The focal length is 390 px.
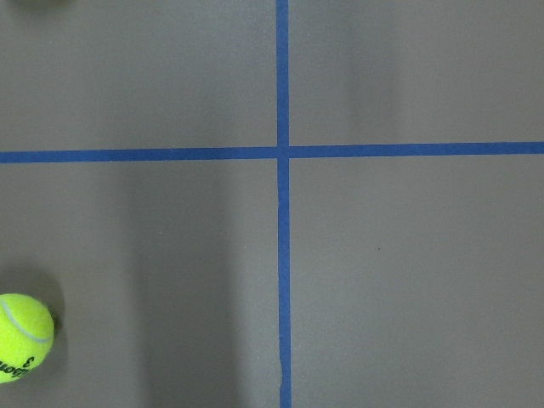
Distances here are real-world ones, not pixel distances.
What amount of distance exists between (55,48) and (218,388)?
0.329 metres

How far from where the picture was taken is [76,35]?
0.334m

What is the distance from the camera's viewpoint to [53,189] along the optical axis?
0.342m

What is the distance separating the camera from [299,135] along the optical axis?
33.4cm

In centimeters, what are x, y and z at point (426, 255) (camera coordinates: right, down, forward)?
(13.3, 4.6, 33.8)

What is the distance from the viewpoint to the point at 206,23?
1.085 ft

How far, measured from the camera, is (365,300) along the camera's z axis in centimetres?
34.2

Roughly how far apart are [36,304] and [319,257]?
0.238m

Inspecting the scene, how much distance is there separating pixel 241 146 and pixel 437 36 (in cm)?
18.7

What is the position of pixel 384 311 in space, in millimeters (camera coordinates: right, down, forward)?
(98, 95, 342)

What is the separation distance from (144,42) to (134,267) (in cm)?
19.4

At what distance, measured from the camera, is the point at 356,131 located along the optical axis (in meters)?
0.333

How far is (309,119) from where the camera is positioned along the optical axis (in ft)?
1.093

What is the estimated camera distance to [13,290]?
0.349 m

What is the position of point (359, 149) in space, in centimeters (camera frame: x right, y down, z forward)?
(7.4, -4.5, 33.4)

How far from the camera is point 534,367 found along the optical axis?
0.342 m

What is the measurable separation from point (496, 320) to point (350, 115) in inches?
8.60

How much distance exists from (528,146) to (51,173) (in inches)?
16.11
